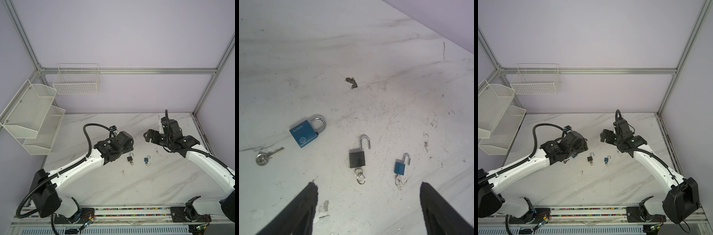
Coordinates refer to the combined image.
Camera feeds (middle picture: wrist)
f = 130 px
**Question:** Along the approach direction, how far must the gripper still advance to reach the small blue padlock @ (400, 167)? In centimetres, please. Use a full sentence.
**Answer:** The forward offset of the small blue padlock @ (400, 167) from the gripper's fingertips along the gripper's pointing direction is 16.5 centimetres.

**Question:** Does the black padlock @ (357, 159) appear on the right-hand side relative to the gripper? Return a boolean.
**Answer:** False

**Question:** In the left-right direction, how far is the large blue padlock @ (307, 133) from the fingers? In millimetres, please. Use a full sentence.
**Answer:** The off-center distance of the large blue padlock @ (307, 133) from the gripper centerline is 115 millimetres left.

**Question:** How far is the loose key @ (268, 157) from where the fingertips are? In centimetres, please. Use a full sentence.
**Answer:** The loose key @ (268, 157) sits 22.3 centimetres from the gripper's fingertips.

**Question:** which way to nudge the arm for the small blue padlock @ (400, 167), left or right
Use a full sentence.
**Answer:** Relative to my fingers, the small blue padlock @ (400, 167) is on my right.

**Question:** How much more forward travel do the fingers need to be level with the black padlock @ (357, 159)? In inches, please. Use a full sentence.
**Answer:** Moving straight along its axis, the tool tip reaches the level of the black padlock @ (357, 159) after 5.8 inches.

